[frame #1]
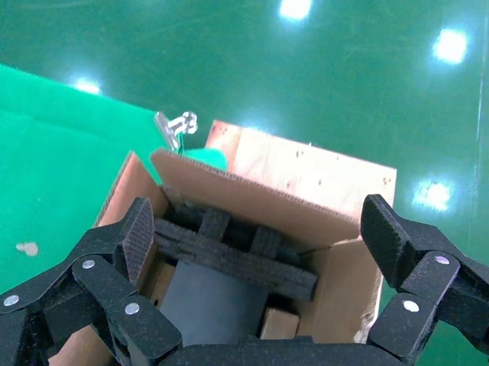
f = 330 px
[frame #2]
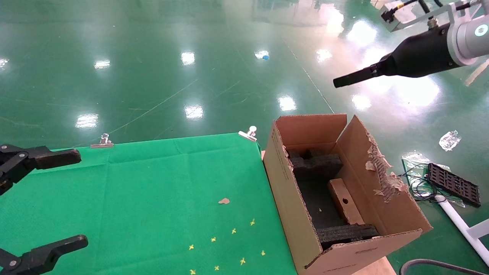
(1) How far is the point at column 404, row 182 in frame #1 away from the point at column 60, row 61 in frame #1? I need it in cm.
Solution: 59 centimeters.
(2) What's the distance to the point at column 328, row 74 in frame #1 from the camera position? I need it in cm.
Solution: 56 centimeters.
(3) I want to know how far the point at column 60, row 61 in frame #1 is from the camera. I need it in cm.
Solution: 54 centimeters.
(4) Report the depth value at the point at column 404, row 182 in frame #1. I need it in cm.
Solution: 52 centimeters.
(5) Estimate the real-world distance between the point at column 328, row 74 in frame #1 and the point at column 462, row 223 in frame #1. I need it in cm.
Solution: 31 centimeters.
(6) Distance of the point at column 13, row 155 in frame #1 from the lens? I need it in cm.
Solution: 49 centimeters.
